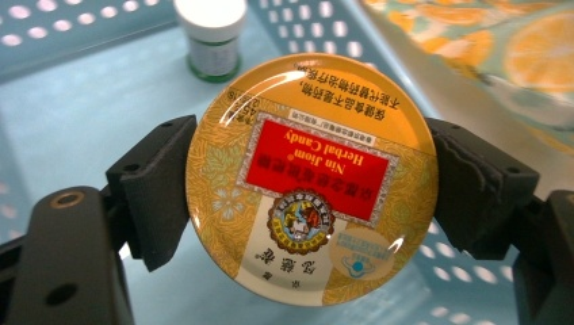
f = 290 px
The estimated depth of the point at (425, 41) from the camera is 210 mm.
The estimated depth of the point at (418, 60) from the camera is 235 mm.
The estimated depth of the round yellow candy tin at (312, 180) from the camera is 75 mm.
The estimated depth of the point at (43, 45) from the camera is 194 mm.
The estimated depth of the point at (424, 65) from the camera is 243 mm.
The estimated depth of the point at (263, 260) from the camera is 75 mm.
